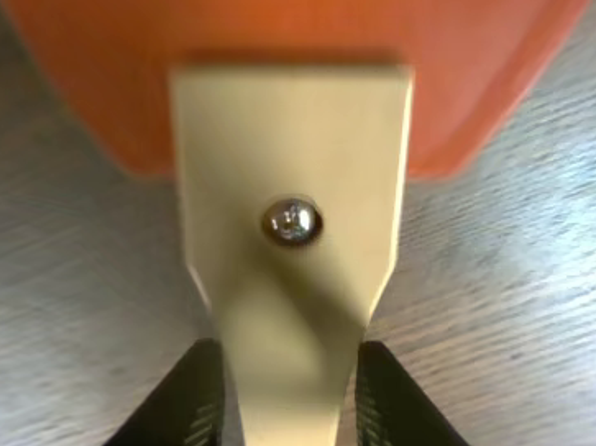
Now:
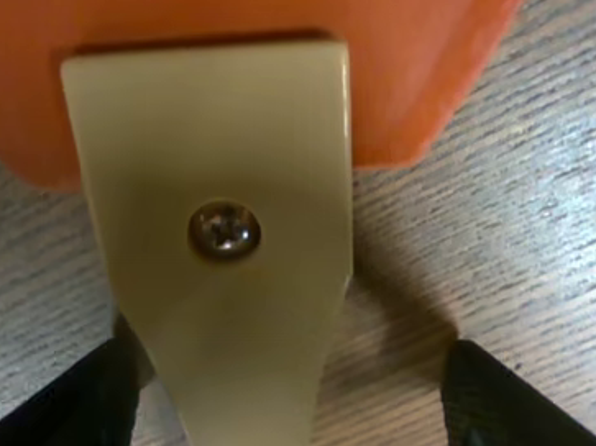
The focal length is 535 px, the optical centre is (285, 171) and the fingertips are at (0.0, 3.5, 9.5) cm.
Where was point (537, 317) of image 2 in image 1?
[538, 313]
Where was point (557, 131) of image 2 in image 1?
[569, 159]
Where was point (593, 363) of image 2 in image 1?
[582, 358]
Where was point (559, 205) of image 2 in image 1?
[565, 221]
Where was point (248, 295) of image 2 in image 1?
[305, 278]
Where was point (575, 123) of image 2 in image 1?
[585, 154]
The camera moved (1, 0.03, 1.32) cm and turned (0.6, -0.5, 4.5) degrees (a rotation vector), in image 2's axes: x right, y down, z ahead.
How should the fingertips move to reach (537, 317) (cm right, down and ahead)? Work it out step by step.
Match in image 1: (538, 313)
Lens distortion: small
With the camera's turn undone = (538, 313) rotated by (-0.6, 0.5, -4.5) degrees = (555, 299)
Parallax in x = 555 - 537 = 18 px
Pixels from centre = 555 - 285 = 270 px
Depth = (focal length × move right - pixels from centre × move ahead) / parallax = (535 × 1 - 270 × 1.32) / 18 = (535 - 356.4) / 18 = 178.6 / 18 = 9.9 cm
Right of the camera = (x - centre x) × depth / focal length = (537 - 285) × 9.9 / 535 = 4.7 cm
Down from the camera = (y - centre y) × depth / focal length = (317 - 171) × 9.9 / 535 = 2.7 cm
Offset = (right, down, depth) - fingertips = (4.7, 2.7, 9.9) - (0.0, 3.5, 9.5) = (4.7, -0.8, 0.4) cm
Would the fingertips close on that exact spot? maybe
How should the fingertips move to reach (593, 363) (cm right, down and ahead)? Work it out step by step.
Match in image 1: (582, 358)
Lens distortion: small
With the camera's turn undone = (582, 358) rotated by (-0.6, 0.5, -4.5) degrees = (603, 341)
Parallax in y = 341 - 363 = -22 px
Pixels from centre = 341 - 171 = 170 px
Depth = (focal length × move down - pixels from centre × move ahead) / parallax = (535 × 0.03 - 170 × 1.32) / (-22) = (16.05 - 224.4) / (-22) = -208.35 / (-22) = 9.5 cm
Right of the camera = (x - centre x) × depth / focal length = (593 - 285) × 9.5 / 535 = 5.5 cm
Down from the camera = (y - centre y) × depth / focal length = (363 - 171) × 9.5 / 535 = 3.4 cm
Offset = (right, down, depth) - fingertips = (5.5, 3.4, 9.5) - (0.0, 3.5, 9.5) = (5.5, -0.1, 0.0) cm
Would the fingertips close on that exact spot? no
